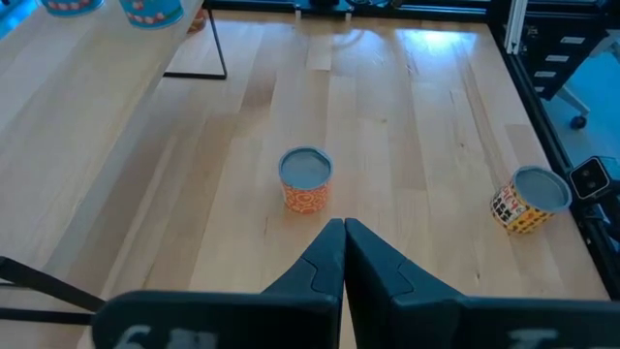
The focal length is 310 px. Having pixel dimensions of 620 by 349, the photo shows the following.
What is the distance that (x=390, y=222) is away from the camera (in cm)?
40.0

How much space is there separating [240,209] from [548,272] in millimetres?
383

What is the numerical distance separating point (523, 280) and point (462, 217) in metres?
0.096

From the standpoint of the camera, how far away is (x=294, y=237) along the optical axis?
38.7 cm

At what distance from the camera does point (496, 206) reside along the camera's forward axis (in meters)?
0.402

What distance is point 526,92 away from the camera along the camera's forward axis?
543 mm

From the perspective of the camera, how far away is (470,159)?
460 millimetres

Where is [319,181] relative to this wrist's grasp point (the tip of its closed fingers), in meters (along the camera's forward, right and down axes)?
(0.263, -0.002, -0.014)

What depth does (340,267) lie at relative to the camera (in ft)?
0.231

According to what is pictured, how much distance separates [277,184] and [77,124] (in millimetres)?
229

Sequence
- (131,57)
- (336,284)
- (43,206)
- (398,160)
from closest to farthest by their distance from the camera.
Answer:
(336,284) < (43,206) < (131,57) < (398,160)

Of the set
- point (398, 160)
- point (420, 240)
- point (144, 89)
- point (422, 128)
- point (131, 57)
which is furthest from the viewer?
point (422, 128)

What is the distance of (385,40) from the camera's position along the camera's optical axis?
2.070 feet

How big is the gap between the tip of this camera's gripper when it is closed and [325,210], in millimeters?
301

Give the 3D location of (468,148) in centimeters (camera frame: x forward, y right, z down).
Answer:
(47.2, 23.6, -4.3)

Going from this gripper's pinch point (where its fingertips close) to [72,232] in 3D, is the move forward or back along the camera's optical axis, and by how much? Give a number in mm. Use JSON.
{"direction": "forward", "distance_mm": 120}

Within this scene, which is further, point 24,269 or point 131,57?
point 131,57

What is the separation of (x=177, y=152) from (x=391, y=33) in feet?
1.588

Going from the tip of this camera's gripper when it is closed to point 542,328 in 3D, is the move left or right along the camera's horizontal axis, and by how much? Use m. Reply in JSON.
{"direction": "right", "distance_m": 0.016}

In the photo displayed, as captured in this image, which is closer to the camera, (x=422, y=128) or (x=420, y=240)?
(x=420, y=240)

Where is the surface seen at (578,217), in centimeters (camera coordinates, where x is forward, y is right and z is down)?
(41.1, 35.3, 5.4)

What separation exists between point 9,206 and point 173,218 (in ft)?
0.575

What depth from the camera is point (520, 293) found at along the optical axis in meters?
0.353

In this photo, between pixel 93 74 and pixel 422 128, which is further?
pixel 422 128

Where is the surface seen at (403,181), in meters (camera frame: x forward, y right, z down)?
(0.437, 0.126, 0.006)

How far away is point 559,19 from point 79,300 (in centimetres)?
91.2

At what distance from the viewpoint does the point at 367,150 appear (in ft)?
1.530
